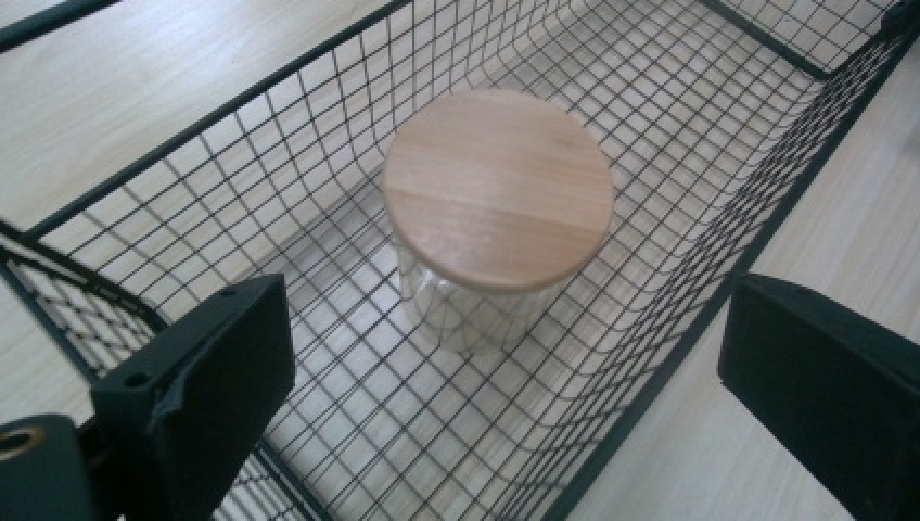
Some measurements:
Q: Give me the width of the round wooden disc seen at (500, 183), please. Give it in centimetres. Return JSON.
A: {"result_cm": 7}
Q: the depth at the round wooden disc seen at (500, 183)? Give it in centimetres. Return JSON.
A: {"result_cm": 13}
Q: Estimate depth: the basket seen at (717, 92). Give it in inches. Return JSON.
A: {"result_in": 11}
